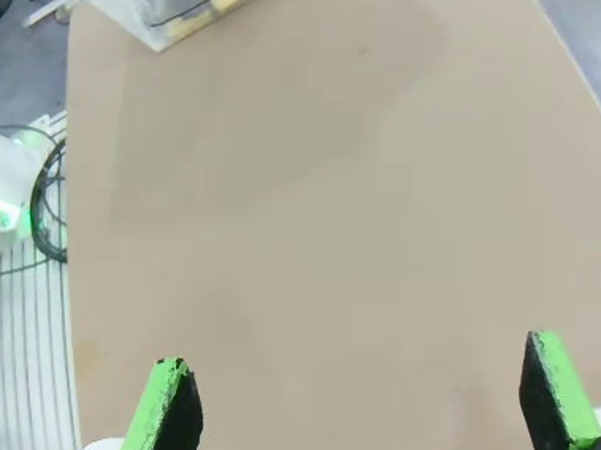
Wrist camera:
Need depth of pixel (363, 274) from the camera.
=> 45.2 centimetres
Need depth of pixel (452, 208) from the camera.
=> 44.0 centimetres
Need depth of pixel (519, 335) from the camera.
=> 38.2 centimetres
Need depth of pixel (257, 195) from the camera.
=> 52.4 centimetres
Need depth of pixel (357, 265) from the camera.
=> 45.6 centimetres
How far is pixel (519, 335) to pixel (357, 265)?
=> 13.9 centimetres
